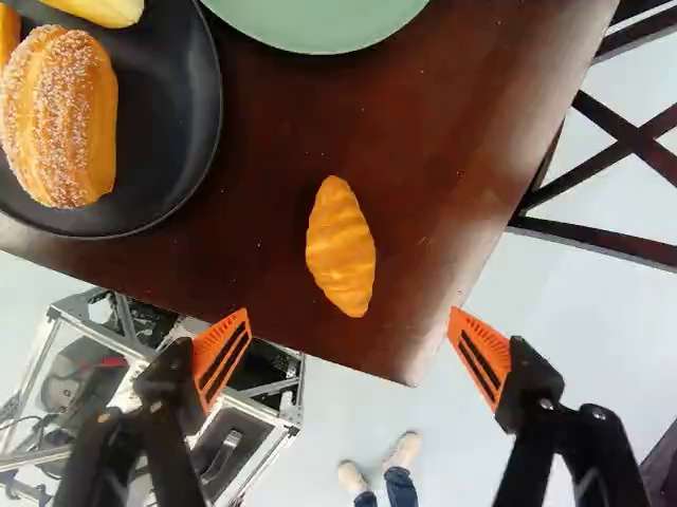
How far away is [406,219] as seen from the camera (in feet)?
0.88

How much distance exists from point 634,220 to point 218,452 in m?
1.78

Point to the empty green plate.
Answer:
[316,24]

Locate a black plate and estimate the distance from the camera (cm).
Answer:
[159, 175], 23.7 cm

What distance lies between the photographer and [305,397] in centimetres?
116.8

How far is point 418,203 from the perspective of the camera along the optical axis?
0.875 ft

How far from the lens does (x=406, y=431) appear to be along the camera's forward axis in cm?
126.5

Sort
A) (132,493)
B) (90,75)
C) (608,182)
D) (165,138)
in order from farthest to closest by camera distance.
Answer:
(608,182), (132,493), (165,138), (90,75)

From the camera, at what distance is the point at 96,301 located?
0.52m

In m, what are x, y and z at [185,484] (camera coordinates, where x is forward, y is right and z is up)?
(0.079, -0.053, -0.071)

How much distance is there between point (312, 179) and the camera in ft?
0.83

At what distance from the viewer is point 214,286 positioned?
0.27 metres

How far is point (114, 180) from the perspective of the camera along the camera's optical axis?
23.3 centimetres

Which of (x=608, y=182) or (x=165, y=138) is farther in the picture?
(x=608, y=182)

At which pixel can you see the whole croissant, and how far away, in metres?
[341, 247], 0.227 metres

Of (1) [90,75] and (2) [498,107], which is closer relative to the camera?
(1) [90,75]

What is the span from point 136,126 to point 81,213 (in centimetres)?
9.8

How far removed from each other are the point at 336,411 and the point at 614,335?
1406 mm

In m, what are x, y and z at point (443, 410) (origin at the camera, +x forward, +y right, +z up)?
(1.248, 0.472, -0.733)

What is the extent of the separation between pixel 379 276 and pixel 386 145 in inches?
5.34
